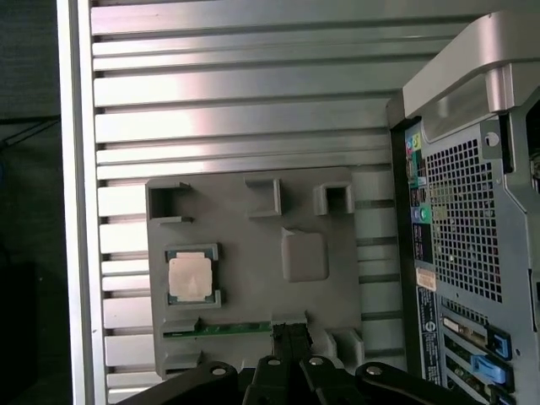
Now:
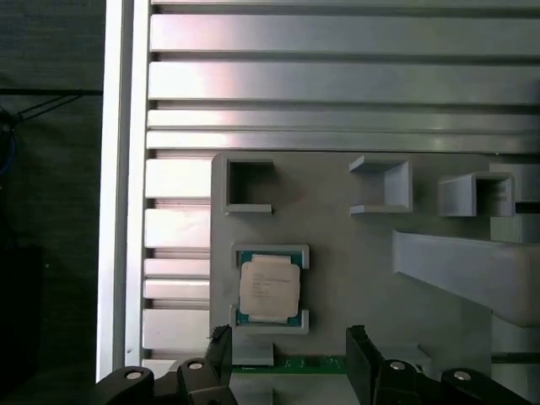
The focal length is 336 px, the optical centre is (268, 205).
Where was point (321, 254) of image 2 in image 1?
[229, 249]
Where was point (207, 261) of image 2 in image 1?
[147, 261]
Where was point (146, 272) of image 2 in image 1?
[103, 272]
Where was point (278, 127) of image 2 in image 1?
[194, 157]
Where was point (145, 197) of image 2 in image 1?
[99, 216]
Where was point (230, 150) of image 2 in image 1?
[159, 177]
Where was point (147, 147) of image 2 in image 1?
[98, 178]
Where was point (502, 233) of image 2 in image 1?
[365, 223]
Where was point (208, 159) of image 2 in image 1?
[144, 185]
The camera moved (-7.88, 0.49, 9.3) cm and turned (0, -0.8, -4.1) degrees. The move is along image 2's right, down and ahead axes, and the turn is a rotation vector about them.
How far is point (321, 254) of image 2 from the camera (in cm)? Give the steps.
Match in image 1: (229, 249)
Lens distortion: small
Corrected for the turn = (229, 249) rotated by (0, 0.8, 4.1) degrees = (231, 246)
Parallax in x = 231 - 321 = -90 px
Pixels from centre = 231 - 268 = -37 px
Depth = (focal length * move right - pixels from centre * move ahead) / parallax = (336 * (-7.88) - (-37) * 9.3) / (-90) = (-2647.68 - (-344.1)) / (-90) = -2303.58 / (-90) = 25.6 cm
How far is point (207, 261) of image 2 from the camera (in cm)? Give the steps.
Match in image 1: (147, 261)
Lens distortion: small
Corrected for the turn = (147, 261) rotated by (0, 0.8, 4.1) degrees = (149, 252)
Parallax in x = 149 - 207 = -58 px
Pixels from centre = 149 - 268 = -119 px
Depth = (focal length * move right - pixels from centre * move ahead) / parallax = (336 * (-7.88) - (-119) * 9.3) / (-58) = (-2647.68 - (-1106.7)) / (-58) = -1540.98 / (-58) = 26.6 cm
